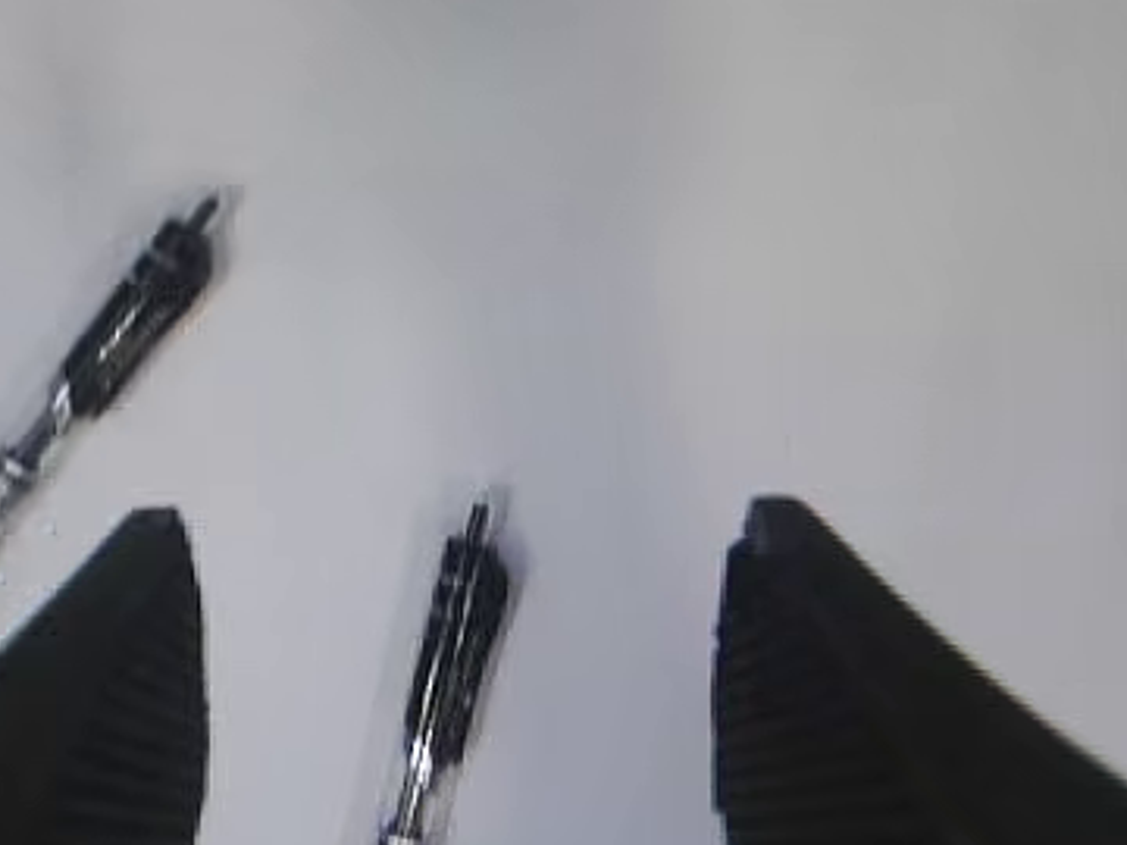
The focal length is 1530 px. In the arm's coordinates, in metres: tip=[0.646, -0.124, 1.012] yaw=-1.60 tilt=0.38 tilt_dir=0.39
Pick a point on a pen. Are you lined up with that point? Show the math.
Pen: at (167, 276)
Spot straight below the gripper: (588, 266)
Gap right in the picture ~ -0.093 m
Gap up in the picture ~ -0.003 m
Picture right, in the arm's axes = (cos(yaw), sin(yaw)) = (cos(-1.60), sin(-1.60)) = (-0.029, -1.000)
Picture up, in the arm's axes = (-sin(yaw), cos(yaw)) = (1.000, -0.029)
Move = gap right * picture right + gap up * picture up = -0.093 * (-0.029, -1.000) + (-0.003) * (1.000, -0.029) = (0.000, 0.093) m
Target = tip + move = (0.646, -0.124) + (0.000, 0.093) = (0.646, -0.031) m
Distance to move = sqrt(0.000**2 + 0.093**2) = 0.093 m
Lined up (within 0.02 m)? 0.093 >= 0.02, so no
